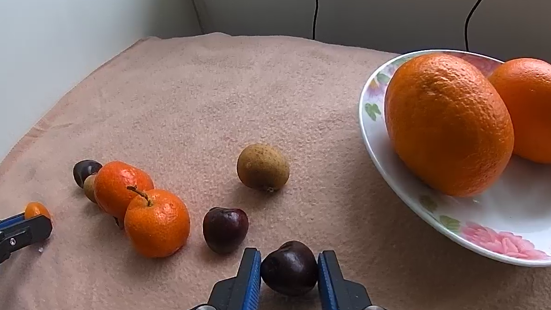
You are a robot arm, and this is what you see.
Operator: Teleop here, how wide is the dark cherry seen at 287,269 so I can set the jaws?
Robot: ~0.9 inches
Operator: quick check: the dark cherry seen at 287,269 or the pink cloth seen at 173,108 closer to cam?
Robot: the dark cherry
Operator: Estimate the distance that separates the dark cherry seen at 287,269 and the pink cloth seen at 173,108.
Robot: ~7.7 inches
